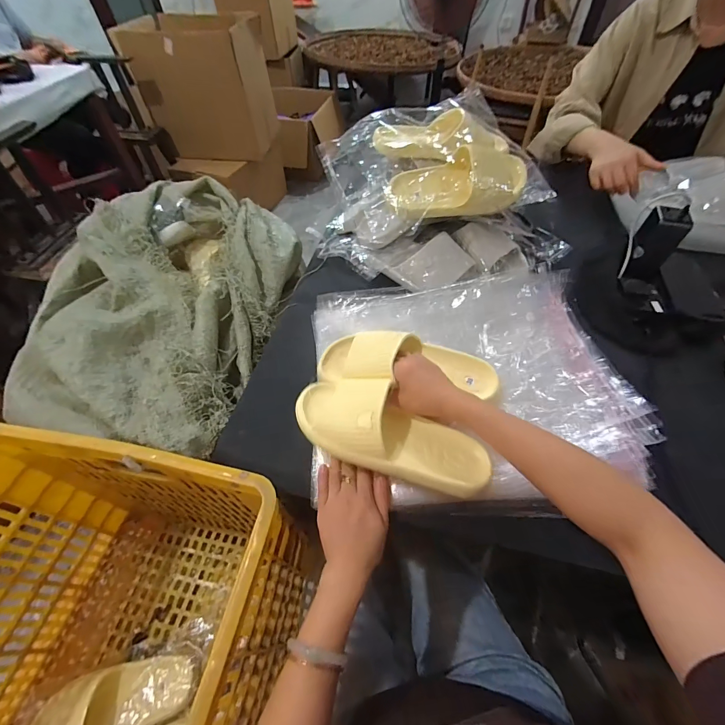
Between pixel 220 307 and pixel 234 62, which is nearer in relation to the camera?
pixel 220 307

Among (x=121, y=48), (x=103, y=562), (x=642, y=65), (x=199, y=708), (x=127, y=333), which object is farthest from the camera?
(x=121, y=48)

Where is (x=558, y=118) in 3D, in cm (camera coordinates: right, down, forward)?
(48.3, -60.0, 84.6)

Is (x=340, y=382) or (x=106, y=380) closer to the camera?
(x=340, y=382)

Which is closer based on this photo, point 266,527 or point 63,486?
point 266,527

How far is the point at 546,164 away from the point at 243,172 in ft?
5.598

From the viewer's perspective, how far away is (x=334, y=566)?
14.63 inches

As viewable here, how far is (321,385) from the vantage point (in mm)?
463

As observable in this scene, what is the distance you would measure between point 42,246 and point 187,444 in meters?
1.351

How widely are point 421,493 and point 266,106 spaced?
8.126 ft

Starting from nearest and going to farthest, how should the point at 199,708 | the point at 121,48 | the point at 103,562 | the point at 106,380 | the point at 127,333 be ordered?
the point at 199,708 → the point at 106,380 → the point at 127,333 → the point at 103,562 → the point at 121,48

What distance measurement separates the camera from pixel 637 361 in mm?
546

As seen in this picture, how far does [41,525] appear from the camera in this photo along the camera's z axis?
587mm

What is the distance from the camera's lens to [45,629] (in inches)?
25.30

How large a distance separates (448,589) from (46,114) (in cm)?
194.9

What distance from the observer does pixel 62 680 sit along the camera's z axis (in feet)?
1.994

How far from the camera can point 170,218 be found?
0.781 metres

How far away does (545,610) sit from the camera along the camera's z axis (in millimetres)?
996

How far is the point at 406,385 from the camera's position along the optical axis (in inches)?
16.74

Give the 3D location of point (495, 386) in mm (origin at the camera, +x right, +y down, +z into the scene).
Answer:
(180, 33, 465)

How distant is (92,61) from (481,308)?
2.481 metres

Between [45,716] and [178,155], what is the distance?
2530 mm

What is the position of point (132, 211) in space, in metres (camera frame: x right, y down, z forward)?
(-0.498, -0.328, 0.745)
